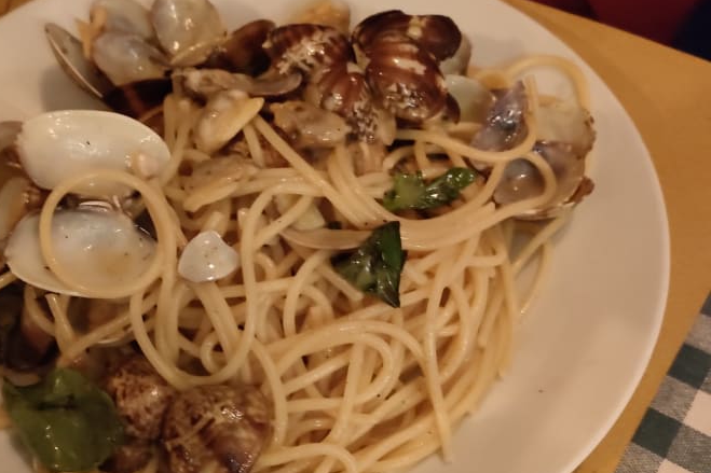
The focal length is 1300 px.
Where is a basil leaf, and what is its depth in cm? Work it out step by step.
Position in the image: (65, 420)
Edges: (3, 387), (114, 447)
Span in the image = √((114 − 3)² + (447 − 387)²) = 126 px
Real span ≈ 3.7 cm
Distance = focal length × real span / span in the image = 1300 × 3.7 / 126 = 38.2 cm
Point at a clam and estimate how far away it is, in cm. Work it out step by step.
Position in the image: (81, 252)
Edges: (4, 252), (153, 252)
Span in the image = 153 − 4 = 149 px
Real span ≈ 4.6 cm
Distance = focal length × real span / span in the image = 1300 × 4.6 / 149 = 40.1 cm
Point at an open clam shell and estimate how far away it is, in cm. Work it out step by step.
Position in the image: (87, 149)
Edges: (16, 147), (167, 151)
Span in the image = √((167 − 16)² + (151 − 147)²) = 151 px
Real span ≈ 4.8 cm
Distance = focal length × real span / span in the image = 1300 × 4.8 / 151 = 41.3 cm
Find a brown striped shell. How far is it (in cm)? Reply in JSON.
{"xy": [212, 442], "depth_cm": 37.1}
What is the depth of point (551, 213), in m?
0.422
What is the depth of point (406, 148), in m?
0.440
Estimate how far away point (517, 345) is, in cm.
41.2
